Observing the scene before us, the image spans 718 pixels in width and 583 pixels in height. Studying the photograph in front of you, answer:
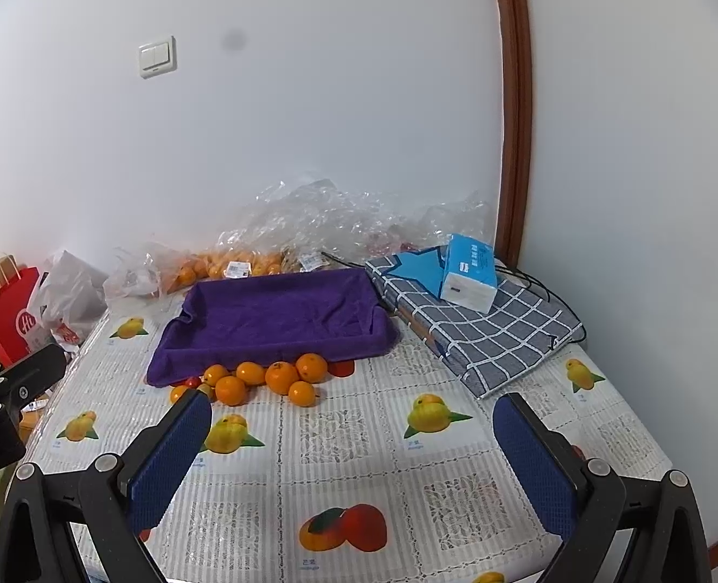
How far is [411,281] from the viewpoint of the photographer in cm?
56.3

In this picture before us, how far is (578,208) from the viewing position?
0.546 meters

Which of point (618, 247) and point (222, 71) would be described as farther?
point (222, 71)

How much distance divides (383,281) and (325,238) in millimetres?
200

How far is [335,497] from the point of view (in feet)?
0.938

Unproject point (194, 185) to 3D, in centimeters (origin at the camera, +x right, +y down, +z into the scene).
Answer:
(-36.6, -24.0, 65.5)

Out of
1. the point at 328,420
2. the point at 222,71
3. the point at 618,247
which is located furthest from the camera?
the point at 222,71

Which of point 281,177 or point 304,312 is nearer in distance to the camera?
point 304,312

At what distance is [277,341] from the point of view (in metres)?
0.494

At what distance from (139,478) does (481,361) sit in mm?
408

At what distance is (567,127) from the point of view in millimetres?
518

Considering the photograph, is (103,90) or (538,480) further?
(103,90)

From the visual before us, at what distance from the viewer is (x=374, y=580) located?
8.24 inches

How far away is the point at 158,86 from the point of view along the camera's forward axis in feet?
1.726

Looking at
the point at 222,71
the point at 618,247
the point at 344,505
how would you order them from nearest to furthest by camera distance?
the point at 344,505 < the point at 618,247 < the point at 222,71

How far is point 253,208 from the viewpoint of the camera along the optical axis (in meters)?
0.693

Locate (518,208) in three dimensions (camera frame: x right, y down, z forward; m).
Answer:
(0.391, -0.205, 0.734)

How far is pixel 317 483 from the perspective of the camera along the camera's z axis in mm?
299

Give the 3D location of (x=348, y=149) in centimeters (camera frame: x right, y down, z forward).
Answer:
(-2.1, -30.7, 67.5)

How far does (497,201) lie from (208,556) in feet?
2.900

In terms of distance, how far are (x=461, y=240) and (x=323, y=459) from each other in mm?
447

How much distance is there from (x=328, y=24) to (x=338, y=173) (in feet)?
1.120

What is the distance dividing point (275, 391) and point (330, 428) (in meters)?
0.086
